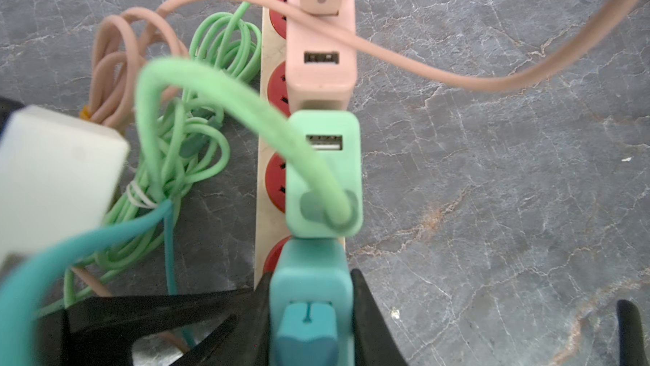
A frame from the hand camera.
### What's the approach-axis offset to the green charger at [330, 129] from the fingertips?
1.3 cm.

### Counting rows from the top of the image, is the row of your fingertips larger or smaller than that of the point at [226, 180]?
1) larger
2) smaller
1

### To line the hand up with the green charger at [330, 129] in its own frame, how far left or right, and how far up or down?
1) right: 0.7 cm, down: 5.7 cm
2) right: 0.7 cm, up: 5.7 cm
2

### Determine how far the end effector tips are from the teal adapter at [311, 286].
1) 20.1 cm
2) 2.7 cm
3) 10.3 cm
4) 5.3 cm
2

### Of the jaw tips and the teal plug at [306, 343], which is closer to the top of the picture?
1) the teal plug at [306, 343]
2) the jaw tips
2

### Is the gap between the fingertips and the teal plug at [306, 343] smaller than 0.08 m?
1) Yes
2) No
1

